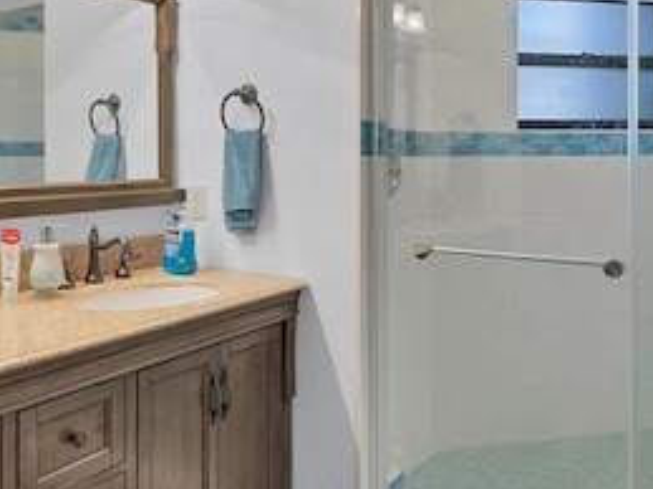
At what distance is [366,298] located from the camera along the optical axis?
2148mm

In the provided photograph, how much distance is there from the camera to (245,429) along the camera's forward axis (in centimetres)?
203

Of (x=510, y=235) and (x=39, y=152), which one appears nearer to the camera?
(x=39, y=152)

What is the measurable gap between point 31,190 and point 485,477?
1854mm

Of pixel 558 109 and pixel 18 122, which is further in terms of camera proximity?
pixel 558 109

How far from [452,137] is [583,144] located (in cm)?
44

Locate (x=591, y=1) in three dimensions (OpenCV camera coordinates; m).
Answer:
(0.87, -0.80, 2.14)

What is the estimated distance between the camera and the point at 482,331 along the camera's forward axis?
2.59 m

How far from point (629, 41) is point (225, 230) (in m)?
1.41

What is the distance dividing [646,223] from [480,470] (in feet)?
3.85

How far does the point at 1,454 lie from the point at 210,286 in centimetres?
85

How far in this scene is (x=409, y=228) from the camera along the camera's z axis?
2328 mm

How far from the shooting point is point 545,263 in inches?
92.8

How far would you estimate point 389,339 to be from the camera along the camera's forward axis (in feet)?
7.43

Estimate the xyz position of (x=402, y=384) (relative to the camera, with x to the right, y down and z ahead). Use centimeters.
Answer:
(25, 46, 236)

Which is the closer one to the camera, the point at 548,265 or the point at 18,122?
the point at 18,122

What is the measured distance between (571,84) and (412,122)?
0.57m

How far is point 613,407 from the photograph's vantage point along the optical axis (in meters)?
2.33

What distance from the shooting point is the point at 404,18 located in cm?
217

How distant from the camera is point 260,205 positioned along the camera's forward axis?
7.32 feet

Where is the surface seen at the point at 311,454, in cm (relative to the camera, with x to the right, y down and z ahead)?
(-5, 64, 220)
